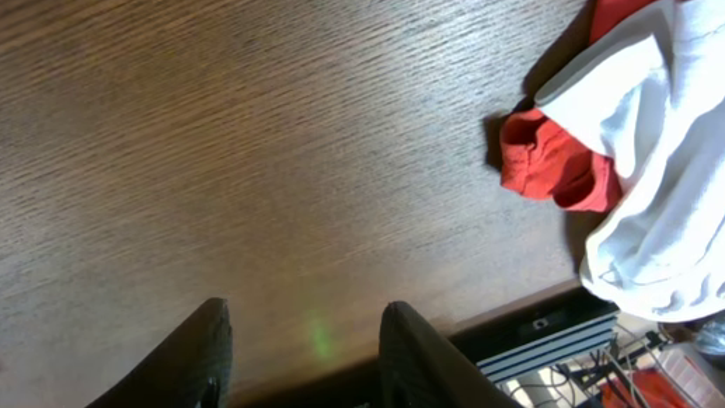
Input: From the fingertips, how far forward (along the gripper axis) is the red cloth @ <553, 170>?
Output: 0.105 meters
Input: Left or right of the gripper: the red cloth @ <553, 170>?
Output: Right
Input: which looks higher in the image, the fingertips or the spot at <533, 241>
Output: The spot at <533, 241>
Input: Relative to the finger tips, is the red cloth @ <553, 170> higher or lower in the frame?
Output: Higher
